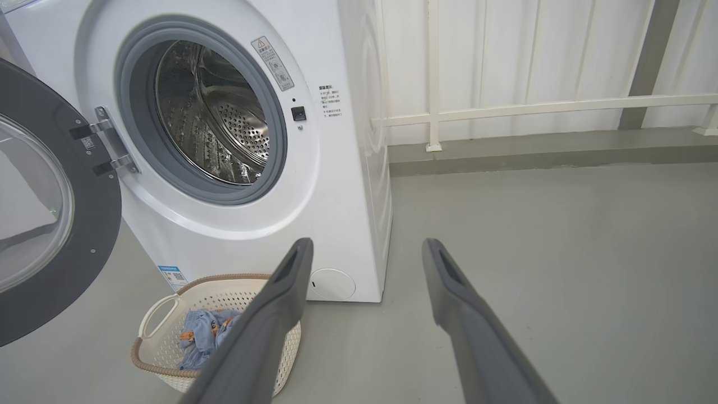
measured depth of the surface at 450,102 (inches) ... 47.2
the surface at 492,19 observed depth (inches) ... 40.2
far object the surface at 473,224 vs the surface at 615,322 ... surface at 473,224
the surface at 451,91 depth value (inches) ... 46.3
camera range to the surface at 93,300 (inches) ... 31.8
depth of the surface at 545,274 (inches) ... 25.4
